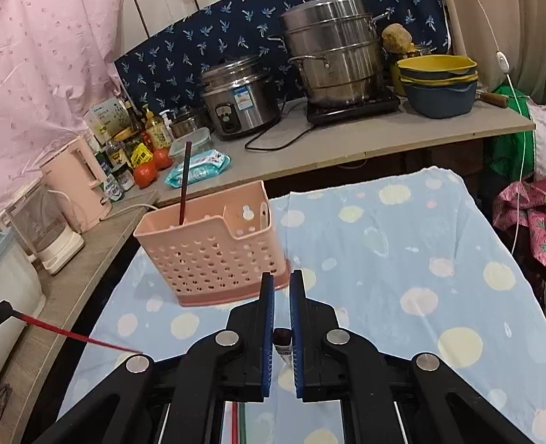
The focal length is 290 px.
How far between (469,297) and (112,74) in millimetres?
1486

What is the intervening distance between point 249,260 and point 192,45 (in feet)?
3.450

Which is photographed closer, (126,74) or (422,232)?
(422,232)

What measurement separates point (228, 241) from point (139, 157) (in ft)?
2.809

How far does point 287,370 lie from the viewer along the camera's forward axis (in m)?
0.299

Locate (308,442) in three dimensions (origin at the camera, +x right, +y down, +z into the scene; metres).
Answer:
(0.033, 0.220, 0.225)

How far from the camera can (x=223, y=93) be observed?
0.858m

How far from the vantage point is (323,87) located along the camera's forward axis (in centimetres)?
75.0

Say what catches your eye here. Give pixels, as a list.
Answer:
- dark maroon chopstick (282, 337)
- red chopstick (76, 336)

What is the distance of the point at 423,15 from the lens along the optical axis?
0.731 metres

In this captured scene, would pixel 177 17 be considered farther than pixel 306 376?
Yes

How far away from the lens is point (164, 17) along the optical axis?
1.014 m

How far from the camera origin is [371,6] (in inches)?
32.60

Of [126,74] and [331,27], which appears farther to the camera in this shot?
[126,74]

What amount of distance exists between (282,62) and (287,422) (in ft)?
3.799

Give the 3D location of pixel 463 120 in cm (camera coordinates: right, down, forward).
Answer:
(49.4, -26.0, 59.9)

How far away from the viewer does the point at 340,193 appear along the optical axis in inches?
21.74

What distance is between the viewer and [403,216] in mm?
445
